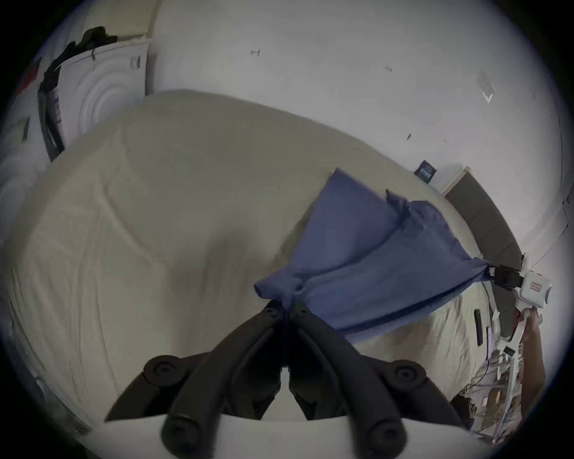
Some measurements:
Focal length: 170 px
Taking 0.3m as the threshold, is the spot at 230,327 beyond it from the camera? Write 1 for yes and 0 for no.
0
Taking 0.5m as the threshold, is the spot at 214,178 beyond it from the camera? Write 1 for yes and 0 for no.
0
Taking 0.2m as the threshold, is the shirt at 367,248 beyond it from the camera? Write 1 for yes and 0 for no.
1
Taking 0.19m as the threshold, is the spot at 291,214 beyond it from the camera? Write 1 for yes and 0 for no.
1
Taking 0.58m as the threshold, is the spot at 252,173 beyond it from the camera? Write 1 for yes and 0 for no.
0
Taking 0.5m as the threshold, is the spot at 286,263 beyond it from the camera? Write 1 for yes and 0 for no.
0
